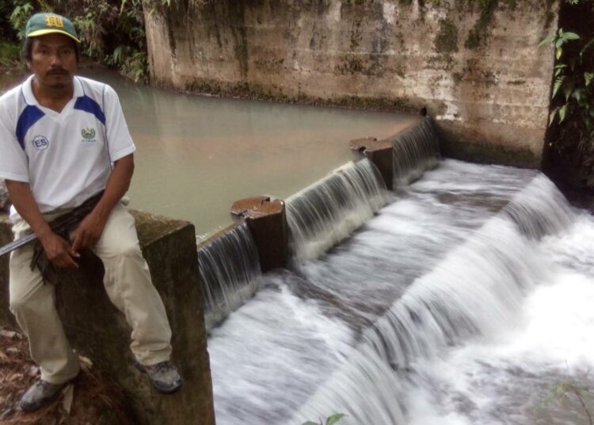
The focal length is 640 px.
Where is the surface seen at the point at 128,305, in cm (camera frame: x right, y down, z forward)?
(-75, 41, 284)

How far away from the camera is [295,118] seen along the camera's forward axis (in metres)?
9.69

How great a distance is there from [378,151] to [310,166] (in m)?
0.85

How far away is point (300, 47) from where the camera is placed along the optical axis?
997 cm

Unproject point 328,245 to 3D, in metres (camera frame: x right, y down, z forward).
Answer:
(0.33, 0.35, 6.79)

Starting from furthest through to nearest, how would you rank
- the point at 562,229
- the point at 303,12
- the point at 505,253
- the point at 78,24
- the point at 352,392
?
1. the point at 78,24
2. the point at 303,12
3. the point at 562,229
4. the point at 505,253
5. the point at 352,392

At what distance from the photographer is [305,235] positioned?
6.50 meters

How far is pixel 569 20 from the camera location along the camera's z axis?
8.35 metres

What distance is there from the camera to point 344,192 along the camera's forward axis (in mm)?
7242

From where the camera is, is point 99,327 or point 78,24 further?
point 78,24

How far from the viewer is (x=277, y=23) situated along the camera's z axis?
10.0m

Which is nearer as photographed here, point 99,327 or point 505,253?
point 99,327

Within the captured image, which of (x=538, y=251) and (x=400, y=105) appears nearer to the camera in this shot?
(x=538, y=251)

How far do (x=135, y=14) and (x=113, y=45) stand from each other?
3.82ft

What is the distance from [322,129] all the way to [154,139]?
238cm

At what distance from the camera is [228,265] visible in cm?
552

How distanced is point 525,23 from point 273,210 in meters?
4.69

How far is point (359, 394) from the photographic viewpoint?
4.74m

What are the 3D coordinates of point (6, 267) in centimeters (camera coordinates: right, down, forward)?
(-158, 30, 347)

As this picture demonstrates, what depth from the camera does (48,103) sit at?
9.30ft

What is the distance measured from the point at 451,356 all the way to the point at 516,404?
28.2 inches

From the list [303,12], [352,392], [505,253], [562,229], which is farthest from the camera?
[303,12]

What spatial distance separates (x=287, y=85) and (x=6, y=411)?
7.85 metres
